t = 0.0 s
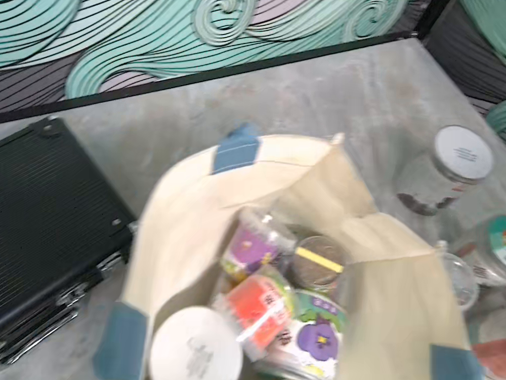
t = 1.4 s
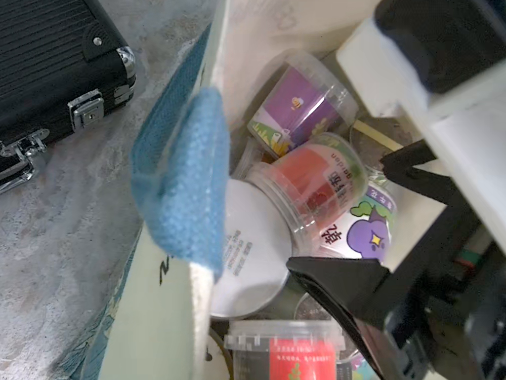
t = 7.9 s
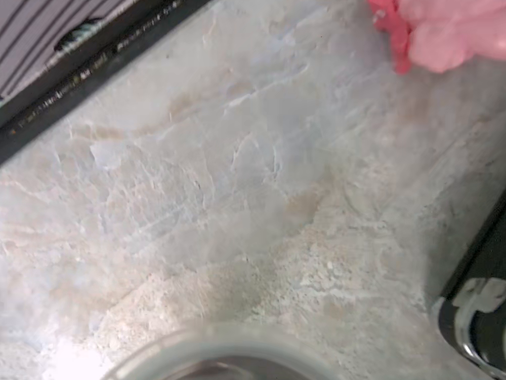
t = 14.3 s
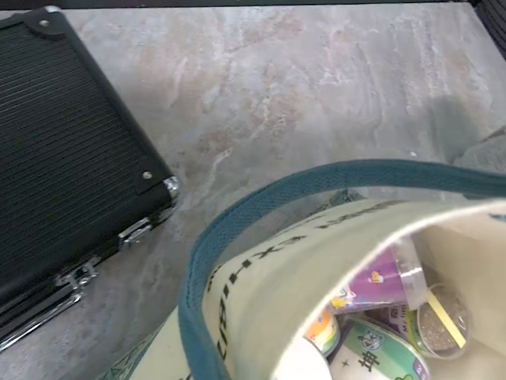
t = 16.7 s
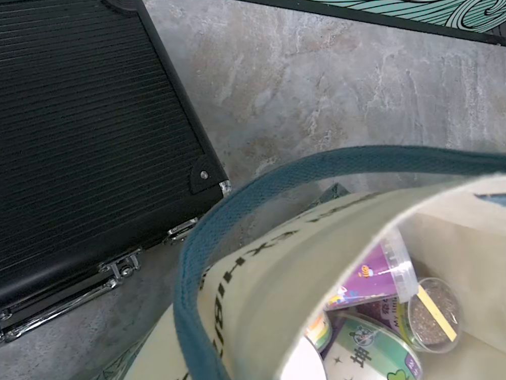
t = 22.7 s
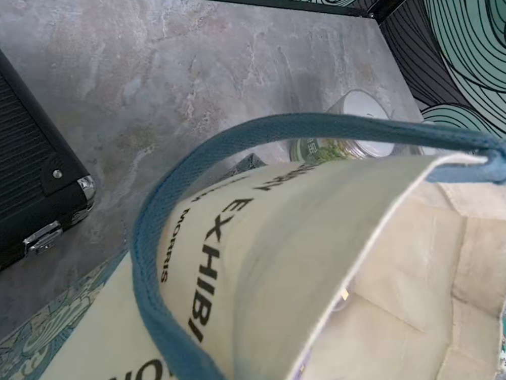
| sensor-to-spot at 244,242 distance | 11.7 cm |
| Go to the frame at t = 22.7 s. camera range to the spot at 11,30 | 33.2 cm |
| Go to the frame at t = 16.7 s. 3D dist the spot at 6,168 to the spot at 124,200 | 7.7 cm |
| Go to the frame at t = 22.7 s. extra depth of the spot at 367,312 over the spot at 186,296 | 17.8 cm |
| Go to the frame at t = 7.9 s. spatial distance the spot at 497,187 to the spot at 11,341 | 23.7 cm |
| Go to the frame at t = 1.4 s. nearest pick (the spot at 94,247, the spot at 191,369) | The spot at 191,369 |
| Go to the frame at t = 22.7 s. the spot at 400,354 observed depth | 28.0 cm |
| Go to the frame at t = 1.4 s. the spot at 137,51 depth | 33.7 cm |
